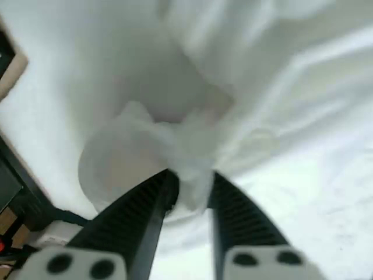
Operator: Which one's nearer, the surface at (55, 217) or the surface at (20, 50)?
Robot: surface at (20, 50)
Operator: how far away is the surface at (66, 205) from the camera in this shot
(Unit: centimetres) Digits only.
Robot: 22
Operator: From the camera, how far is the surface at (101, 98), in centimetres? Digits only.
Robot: 16
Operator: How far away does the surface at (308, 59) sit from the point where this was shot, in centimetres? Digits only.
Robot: 13
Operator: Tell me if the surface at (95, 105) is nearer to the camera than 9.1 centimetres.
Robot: no
